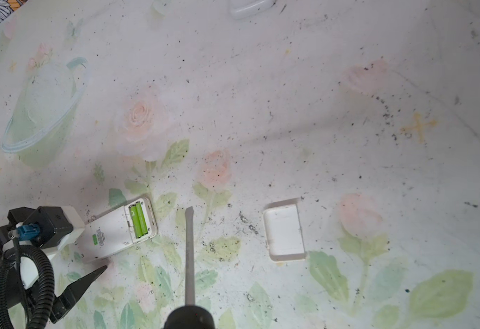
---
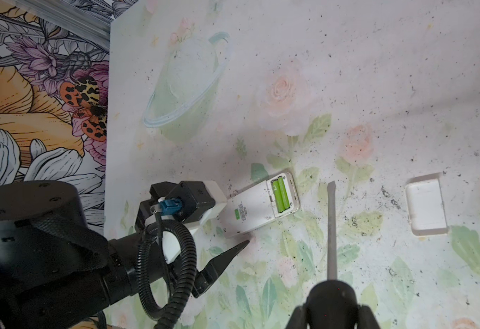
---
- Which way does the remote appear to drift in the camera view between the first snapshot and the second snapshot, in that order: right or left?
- right
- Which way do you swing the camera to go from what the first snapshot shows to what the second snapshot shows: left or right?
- left
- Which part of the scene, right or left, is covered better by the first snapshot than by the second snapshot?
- right
